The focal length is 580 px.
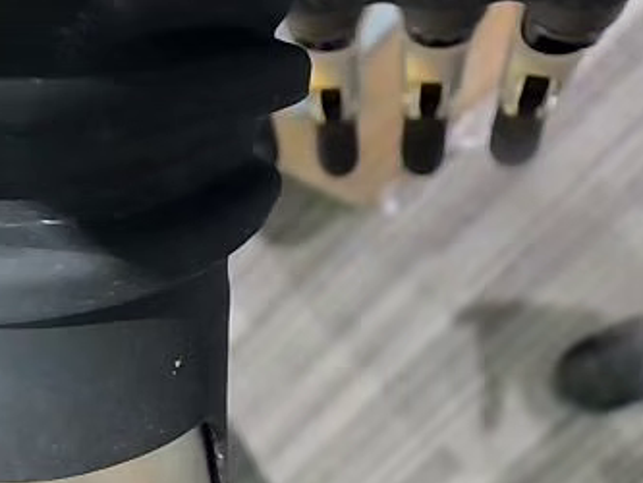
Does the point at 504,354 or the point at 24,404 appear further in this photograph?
the point at 504,354

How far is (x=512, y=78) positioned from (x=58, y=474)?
0.456 feet

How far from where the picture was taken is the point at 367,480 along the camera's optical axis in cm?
59.3

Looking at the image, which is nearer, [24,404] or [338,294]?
[24,404]

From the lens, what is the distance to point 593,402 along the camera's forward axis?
52.0 cm

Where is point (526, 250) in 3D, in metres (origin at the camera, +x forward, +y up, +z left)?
(0.551, -0.008, -0.196)

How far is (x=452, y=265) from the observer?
577mm

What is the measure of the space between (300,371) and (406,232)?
0.188 metres

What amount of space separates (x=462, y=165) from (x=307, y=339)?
0.244 metres

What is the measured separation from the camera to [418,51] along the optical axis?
13.5 centimetres

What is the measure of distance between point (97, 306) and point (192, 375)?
0.020 meters

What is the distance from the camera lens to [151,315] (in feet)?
0.231

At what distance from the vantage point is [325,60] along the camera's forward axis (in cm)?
13.3

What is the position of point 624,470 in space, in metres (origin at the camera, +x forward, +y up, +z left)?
(0.507, -0.202, -0.267)

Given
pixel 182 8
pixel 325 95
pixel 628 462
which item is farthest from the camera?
pixel 628 462

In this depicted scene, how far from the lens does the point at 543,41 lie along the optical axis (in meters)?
0.131

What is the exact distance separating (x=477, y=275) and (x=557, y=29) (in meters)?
0.463

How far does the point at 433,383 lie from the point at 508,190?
0.669 ft

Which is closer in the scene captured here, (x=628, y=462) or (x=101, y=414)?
(x=101, y=414)

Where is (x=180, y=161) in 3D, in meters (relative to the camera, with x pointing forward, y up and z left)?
(0.063, 0.009, 0.015)

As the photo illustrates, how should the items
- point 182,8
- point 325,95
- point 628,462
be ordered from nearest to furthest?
point 182,8 < point 325,95 < point 628,462

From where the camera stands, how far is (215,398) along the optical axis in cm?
8.5

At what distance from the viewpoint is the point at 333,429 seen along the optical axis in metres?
0.611
